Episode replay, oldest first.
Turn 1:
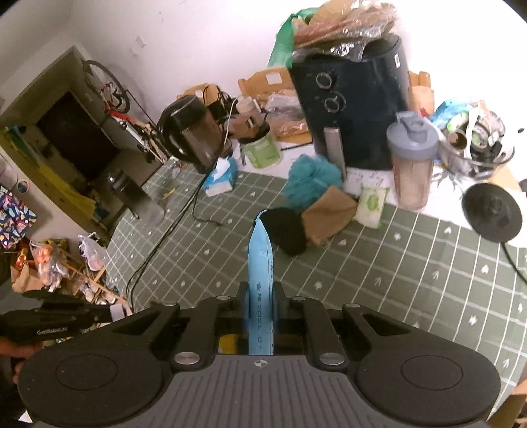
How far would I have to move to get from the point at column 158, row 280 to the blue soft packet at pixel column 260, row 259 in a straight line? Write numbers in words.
Fifty-three centimetres.
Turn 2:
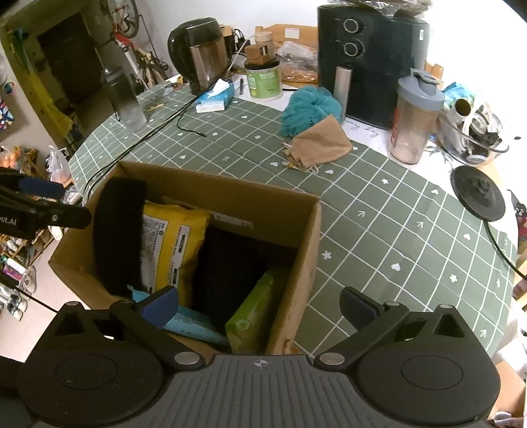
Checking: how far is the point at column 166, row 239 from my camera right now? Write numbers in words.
Twenty-five centimetres.
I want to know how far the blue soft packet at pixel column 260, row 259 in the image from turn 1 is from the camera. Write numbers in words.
Fourteen centimetres.
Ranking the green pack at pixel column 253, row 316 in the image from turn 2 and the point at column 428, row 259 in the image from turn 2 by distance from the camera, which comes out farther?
The point at column 428, row 259 in the image from turn 2.
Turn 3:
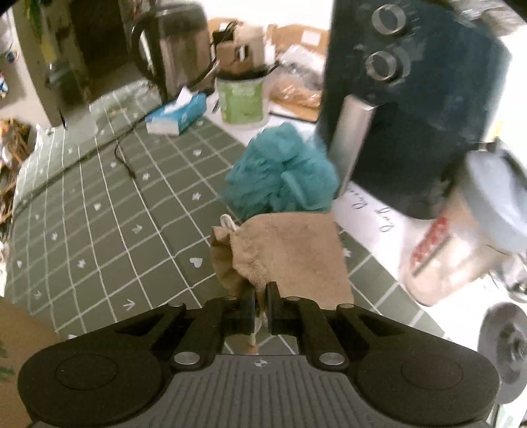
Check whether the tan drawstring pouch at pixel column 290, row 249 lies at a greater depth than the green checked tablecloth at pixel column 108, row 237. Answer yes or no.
No.
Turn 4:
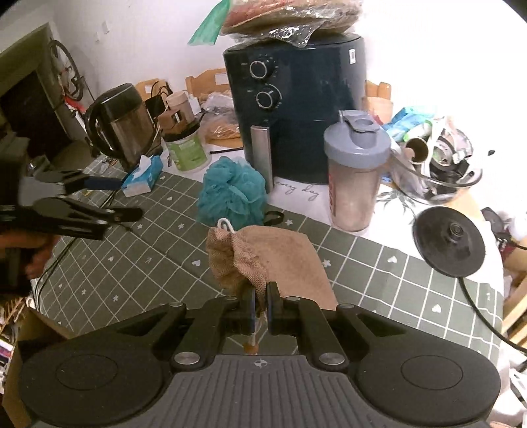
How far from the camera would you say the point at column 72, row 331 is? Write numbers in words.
Thirty-four centimetres.
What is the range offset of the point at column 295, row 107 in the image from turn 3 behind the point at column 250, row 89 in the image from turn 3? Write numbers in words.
Eleven centimetres.
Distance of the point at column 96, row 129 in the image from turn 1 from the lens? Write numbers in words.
Three hundred forty-four centimetres.
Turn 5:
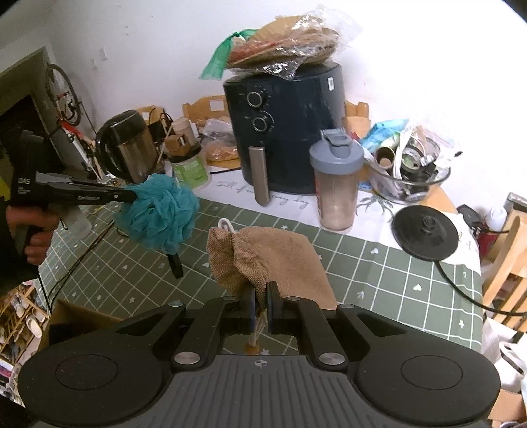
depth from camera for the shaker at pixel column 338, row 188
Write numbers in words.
Thirty-seven centimetres.
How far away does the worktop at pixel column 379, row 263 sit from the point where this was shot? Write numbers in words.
Thirty-nine centimetres.
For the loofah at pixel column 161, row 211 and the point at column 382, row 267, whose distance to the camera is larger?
The point at column 382, row 267.
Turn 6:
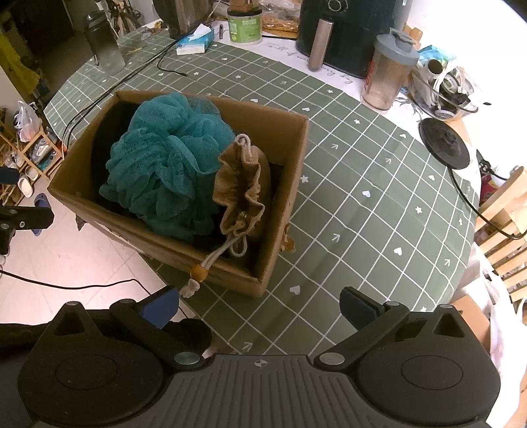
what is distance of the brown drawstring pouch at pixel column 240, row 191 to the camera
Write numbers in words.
Seventeen centimetres.
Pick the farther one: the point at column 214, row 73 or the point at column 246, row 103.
The point at column 214, row 73.
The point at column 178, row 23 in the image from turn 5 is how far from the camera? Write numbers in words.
Seventy-two centimetres.
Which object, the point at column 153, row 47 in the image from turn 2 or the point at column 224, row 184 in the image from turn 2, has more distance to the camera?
The point at column 153, row 47 in the image from turn 2.
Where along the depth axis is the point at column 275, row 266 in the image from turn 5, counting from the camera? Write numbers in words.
Fifteen centimetres.
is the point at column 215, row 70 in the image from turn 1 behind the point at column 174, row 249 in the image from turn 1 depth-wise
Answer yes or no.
Yes.
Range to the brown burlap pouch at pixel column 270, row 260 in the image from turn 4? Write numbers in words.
Sixteen centimetres.
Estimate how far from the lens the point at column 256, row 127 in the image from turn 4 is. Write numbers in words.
Thirty-seven centimetres.
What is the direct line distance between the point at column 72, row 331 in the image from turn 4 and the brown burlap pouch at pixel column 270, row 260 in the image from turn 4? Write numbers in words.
Forty-four centimetres.
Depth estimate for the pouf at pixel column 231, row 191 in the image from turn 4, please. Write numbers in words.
Thirty-eight centimetres.
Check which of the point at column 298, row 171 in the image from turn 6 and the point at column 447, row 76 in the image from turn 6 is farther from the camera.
The point at column 447, row 76 in the image from turn 6.
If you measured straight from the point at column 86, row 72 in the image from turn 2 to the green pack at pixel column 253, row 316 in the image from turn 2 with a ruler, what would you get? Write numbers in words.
Four hundred sixty-seven centimetres.
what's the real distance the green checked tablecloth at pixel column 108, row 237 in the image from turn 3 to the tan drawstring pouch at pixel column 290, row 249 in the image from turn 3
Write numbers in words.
Twenty-five centimetres.
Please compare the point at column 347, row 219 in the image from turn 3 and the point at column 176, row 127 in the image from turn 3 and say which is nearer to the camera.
The point at column 347, row 219 in the image from turn 3.
